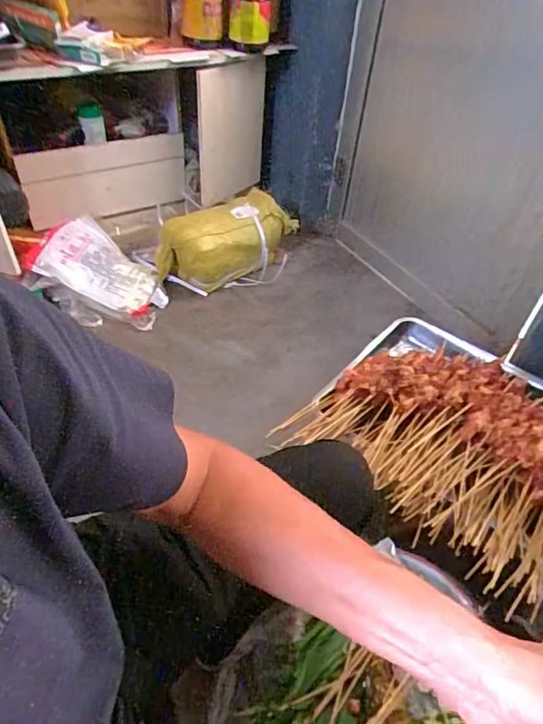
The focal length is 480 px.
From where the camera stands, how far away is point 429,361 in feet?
2.495

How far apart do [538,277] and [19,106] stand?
1.300 metres

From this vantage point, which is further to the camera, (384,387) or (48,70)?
(48,70)

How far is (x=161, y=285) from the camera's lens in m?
1.340

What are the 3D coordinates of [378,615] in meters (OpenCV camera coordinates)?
(0.071, 0.168, 0.319)

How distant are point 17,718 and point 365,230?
156.0 cm

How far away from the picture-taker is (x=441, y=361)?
29.69 inches

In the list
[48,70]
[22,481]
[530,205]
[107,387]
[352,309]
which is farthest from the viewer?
[352,309]

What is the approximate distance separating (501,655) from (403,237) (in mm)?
1390

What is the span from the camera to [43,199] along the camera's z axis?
4.190ft

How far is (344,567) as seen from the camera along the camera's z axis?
0.334m

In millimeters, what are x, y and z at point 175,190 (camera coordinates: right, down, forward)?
(-277, -496, 1386)

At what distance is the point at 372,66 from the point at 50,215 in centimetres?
103.8

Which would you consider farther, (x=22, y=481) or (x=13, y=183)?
(x=13, y=183)

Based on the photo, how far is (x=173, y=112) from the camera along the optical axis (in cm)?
124.4

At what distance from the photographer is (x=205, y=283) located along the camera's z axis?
136.0cm

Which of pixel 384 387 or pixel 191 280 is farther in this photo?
pixel 191 280

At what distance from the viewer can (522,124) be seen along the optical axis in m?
1.150

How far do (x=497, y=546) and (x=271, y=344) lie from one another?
79.8cm

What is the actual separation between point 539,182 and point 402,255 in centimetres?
45.9

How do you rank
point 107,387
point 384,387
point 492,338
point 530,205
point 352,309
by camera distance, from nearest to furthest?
1. point 107,387
2. point 384,387
3. point 530,205
4. point 492,338
5. point 352,309

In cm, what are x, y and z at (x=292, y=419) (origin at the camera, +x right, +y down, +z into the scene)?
(3.1, 8.8, 73.3)

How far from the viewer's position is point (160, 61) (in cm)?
110.9
